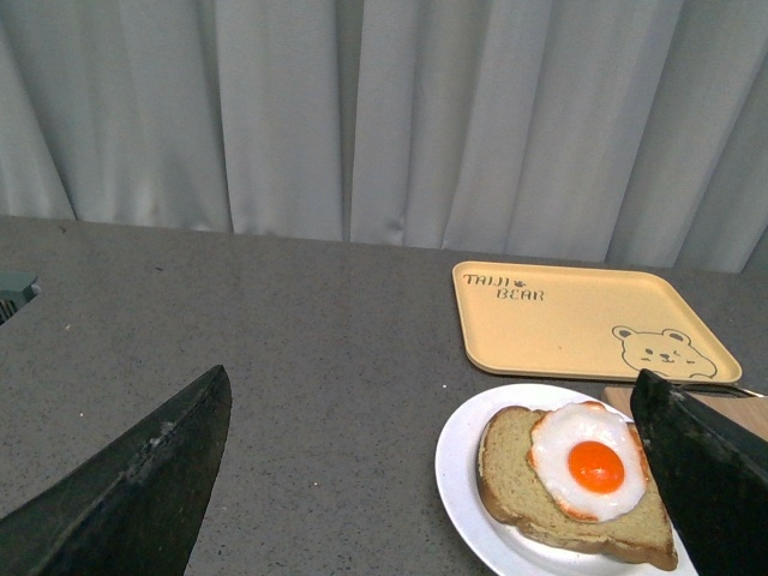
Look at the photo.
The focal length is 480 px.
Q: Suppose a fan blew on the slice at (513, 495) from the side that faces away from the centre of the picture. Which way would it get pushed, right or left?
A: left
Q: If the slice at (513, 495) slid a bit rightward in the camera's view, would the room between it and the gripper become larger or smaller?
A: larger
